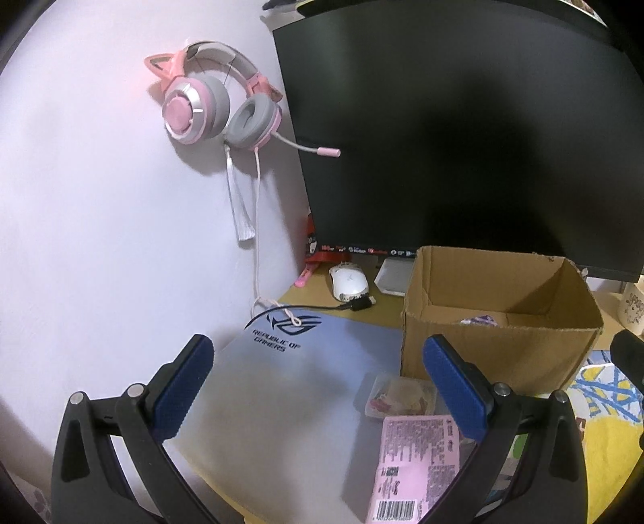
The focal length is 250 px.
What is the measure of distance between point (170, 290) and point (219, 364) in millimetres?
129

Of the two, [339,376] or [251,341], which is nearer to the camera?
[339,376]

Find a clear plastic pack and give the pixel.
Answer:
(397, 395)

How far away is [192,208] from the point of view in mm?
328

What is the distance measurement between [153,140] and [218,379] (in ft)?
1.118

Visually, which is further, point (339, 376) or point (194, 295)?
point (194, 295)

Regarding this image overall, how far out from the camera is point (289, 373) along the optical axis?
298mm

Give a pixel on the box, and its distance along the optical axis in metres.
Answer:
(483, 351), 0.180 metres

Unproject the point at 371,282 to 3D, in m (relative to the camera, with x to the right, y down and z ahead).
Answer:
(0.101, 0.034, 0.469)

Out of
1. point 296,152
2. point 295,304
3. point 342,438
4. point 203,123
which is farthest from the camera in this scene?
point 296,152

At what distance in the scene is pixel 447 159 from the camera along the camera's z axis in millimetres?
250

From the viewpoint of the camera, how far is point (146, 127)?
0.237 meters

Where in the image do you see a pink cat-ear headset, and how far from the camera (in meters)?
(213,105), 0.231 meters

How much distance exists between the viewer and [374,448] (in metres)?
0.190

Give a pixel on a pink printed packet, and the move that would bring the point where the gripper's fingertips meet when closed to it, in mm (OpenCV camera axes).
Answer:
[415, 468], offset (74, 121, 1)

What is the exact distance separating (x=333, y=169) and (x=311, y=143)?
0.155ft

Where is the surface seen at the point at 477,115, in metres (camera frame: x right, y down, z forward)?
(0.181, -0.169, 0.202)

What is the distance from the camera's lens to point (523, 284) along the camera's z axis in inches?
10.46

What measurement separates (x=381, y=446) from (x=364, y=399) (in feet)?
0.277

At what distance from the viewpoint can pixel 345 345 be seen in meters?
0.333

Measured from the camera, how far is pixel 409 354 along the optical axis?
228mm
